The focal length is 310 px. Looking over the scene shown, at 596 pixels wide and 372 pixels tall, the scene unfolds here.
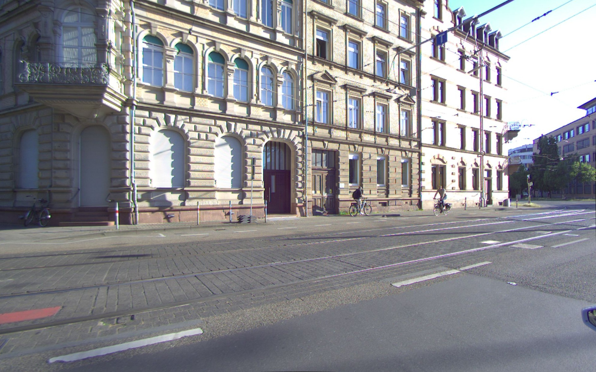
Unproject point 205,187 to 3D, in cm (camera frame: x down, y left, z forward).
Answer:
(-4, 456, 1461)

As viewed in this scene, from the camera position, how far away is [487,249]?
7.61m

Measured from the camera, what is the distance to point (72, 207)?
12630 mm

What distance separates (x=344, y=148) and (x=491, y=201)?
1990 cm

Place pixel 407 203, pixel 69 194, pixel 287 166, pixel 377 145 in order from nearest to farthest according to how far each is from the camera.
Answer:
pixel 69 194 → pixel 287 166 → pixel 377 145 → pixel 407 203

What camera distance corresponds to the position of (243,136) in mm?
15722

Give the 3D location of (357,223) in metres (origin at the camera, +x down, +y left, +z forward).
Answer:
(1.52, -2.61, 13.98)

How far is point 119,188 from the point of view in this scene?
1262 centimetres

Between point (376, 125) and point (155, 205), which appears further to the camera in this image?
point (376, 125)

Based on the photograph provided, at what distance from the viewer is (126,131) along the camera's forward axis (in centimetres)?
1269

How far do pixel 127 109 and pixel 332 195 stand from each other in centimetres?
1196

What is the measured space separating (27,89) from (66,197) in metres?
4.06

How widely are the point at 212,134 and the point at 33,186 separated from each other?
7726 millimetres

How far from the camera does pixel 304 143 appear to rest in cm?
1768

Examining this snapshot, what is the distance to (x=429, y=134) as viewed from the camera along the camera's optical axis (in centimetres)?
2469

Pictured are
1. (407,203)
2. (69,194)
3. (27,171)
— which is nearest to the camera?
(69,194)

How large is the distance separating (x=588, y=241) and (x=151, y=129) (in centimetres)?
1599

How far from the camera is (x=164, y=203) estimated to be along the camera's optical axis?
13.7 m

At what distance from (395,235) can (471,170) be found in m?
23.9

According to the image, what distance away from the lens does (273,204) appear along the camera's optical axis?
18.0m

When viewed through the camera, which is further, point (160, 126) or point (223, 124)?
point (223, 124)

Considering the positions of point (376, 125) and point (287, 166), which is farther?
point (376, 125)

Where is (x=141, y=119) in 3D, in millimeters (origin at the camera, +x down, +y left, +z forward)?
(-2829, 6803, 13113)
